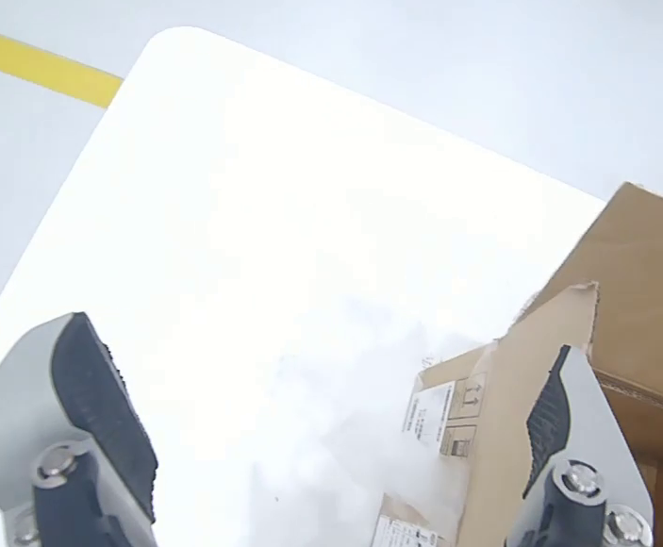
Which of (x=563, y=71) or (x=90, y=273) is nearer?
(x=90, y=273)

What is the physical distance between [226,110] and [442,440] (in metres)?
0.405

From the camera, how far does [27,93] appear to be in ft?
3.697

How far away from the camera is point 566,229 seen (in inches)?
21.65

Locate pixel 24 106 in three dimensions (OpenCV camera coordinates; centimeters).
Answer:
(-74.6, -40.9, 111.3)

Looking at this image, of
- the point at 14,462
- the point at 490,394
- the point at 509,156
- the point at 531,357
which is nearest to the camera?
the point at 14,462

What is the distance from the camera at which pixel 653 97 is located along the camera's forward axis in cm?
165.0

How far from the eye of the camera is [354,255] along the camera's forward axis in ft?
1.592

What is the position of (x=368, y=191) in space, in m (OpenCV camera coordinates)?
(0.041, -0.089, 0.514)

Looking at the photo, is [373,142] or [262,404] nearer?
[262,404]

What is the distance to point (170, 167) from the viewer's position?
475mm

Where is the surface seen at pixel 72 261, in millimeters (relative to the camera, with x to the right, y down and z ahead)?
(-245, -12, 422)

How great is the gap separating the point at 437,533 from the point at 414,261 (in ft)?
0.932

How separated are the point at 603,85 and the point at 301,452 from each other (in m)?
1.744

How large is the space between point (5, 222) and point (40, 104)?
1.053 ft

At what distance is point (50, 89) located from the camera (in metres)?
1.143

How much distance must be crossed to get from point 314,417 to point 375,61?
1255 millimetres

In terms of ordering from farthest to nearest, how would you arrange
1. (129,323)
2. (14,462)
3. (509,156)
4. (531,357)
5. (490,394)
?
(509,156)
(129,323)
(490,394)
(531,357)
(14,462)

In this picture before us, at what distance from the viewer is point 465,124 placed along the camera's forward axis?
1.407m

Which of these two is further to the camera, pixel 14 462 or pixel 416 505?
pixel 416 505

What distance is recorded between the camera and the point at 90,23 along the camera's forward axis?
4.053 feet

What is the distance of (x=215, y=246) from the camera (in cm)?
45.7

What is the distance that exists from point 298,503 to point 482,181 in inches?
16.24
